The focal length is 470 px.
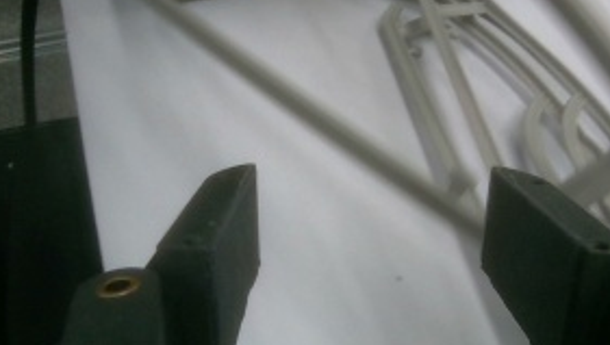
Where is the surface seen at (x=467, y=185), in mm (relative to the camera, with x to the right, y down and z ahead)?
(96, 8, 273)

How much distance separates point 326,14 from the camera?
364 mm

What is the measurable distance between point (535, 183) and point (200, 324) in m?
0.066

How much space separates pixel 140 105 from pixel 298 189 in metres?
0.116

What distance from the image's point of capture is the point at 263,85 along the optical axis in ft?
1.022

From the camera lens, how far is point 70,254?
30.9 cm

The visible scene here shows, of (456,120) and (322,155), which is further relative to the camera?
(456,120)

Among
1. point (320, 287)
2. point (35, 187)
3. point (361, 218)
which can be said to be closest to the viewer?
point (320, 287)

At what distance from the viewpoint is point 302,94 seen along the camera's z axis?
310 mm

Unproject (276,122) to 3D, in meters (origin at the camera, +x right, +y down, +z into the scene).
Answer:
(-0.017, -0.031, 0.296)

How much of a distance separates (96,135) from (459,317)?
0.737 ft

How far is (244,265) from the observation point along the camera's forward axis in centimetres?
8.8

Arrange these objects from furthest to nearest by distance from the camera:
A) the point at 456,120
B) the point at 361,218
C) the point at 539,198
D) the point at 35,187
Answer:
1. the point at 35,187
2. the point at 456,120
3. the point at 361,218
4. the point at 539,198

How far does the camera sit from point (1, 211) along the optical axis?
324 mm

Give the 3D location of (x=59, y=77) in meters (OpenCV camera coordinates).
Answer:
(-0.540, -0.212, 1.065)

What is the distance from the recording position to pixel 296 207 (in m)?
0.260

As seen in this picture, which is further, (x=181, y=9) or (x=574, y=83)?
(x=181, y=9)

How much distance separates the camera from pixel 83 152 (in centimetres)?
28.6

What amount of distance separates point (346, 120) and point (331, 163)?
0.036m

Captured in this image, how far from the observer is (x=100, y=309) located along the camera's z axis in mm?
63

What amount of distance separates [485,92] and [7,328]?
333 mm

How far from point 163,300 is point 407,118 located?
0.254 metres

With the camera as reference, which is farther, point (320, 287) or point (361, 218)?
point (361, 218)
